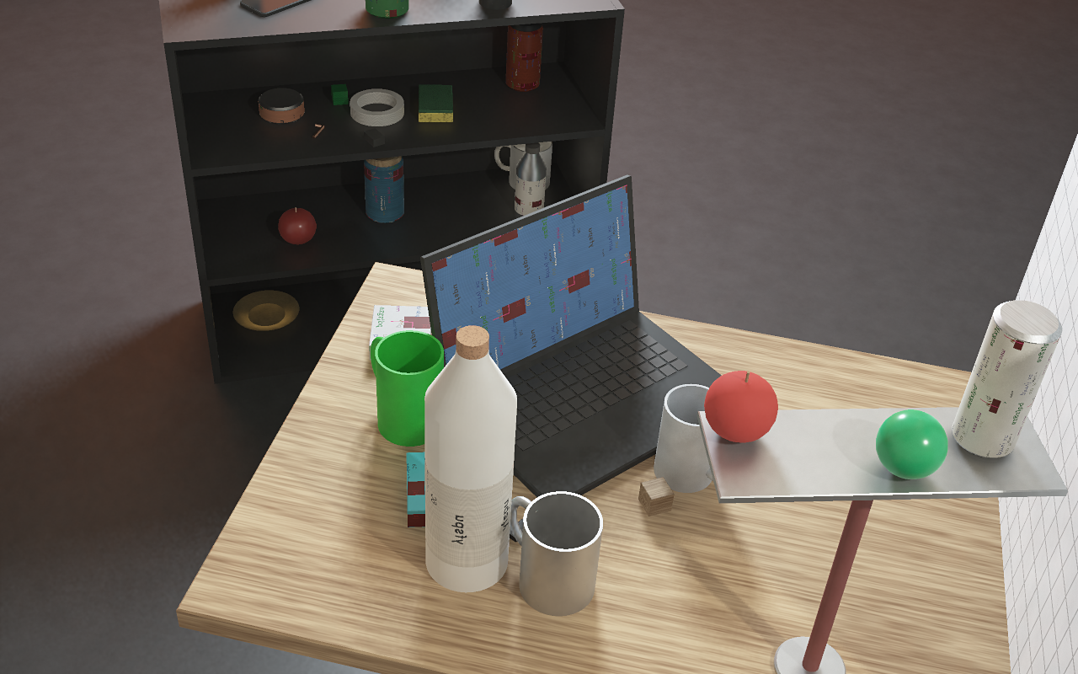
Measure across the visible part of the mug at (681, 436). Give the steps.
Real span: about 12.1 cm
Opposite edges: (679, 386), (684, 492)
Apparent span = sqrt((684 - 679)^2 + (492 - 386)^2) = 106 px
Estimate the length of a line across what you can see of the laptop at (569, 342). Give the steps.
Real span: about 32.2 cm
Opposite edges: (514, 220), (627, 469)
Apparent span = sqrt((627 - 514)^2 + (469 - 220)^2) = 273 px
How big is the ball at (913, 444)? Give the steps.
Real span: about 5.5 cm
Opposite edges: (876, 444), (947, 444)
Apparent span = 947 - 876 = 71 px
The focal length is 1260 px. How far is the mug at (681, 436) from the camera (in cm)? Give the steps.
Distance = focal length * real span / apparent span = 1260 * 12.1 / 106 = 143.8 cm
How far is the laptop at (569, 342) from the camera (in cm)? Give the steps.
Distance = focal length * real span / apparent span = 1260 * 32.2 / 273 = 148.6 cm
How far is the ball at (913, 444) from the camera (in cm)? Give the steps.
Distance = focal length * real span / apparent span = 1260 * 5.5 / 71 = 97.6 cm
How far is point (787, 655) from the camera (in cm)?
126.0
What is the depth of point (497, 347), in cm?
153.7
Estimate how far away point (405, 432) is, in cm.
145.6
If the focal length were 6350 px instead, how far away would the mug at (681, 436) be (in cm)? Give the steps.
Distance = focal length * real span / apparent span = 6350 * 12.1 / 106 = 724.9 cm
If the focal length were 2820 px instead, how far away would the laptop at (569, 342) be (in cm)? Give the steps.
Distance = focal length * real span / apparent span = 2820 * 32.2 / 273 = 332.6 cm
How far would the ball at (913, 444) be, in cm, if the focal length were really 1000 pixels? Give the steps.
Distance = focal length * real span / apparent span = 1000 * 5.5 / 71 = 77.5 cm
